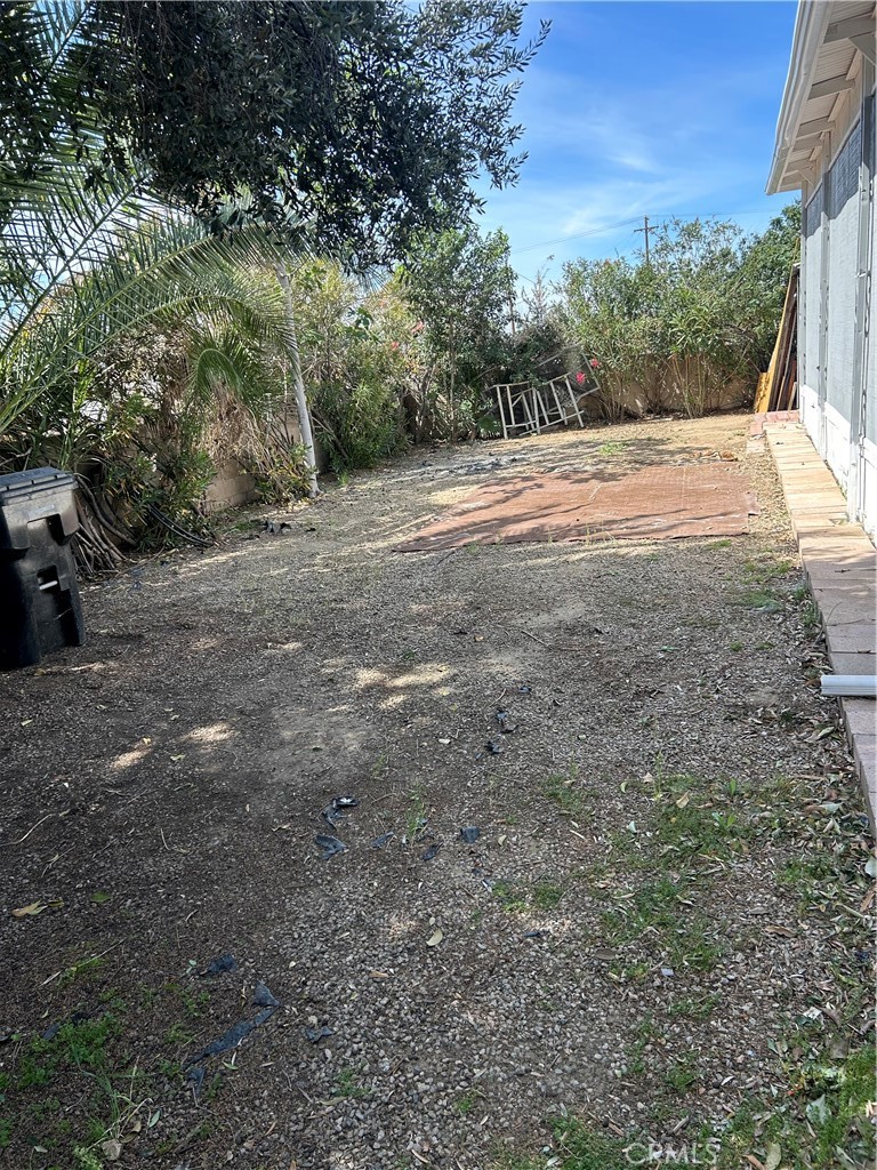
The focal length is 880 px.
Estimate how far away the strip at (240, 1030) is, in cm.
200.3
